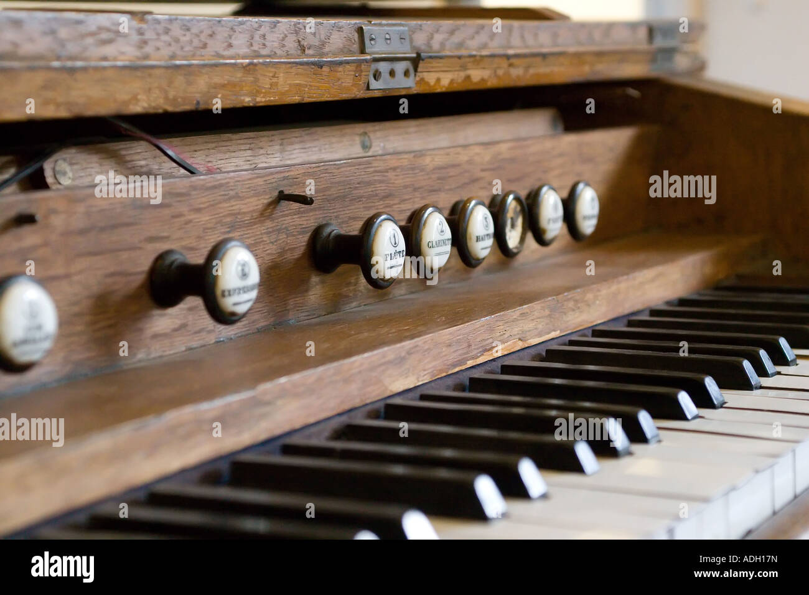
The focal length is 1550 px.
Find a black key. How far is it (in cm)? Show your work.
Location: (297, 508)
Edge pixels: (151, 490), (430, 524)
Size in the image = √((430 − 151)² + (524 − 490)²) = 281 px
Real size ≈ 7.5 cm
Depth = focal length × real size / size in the image = 1550 × 7.5 / 281 = 41.4 cm
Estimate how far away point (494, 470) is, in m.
0.441
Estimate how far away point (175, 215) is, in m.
0.484
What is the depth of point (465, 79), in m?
0.615
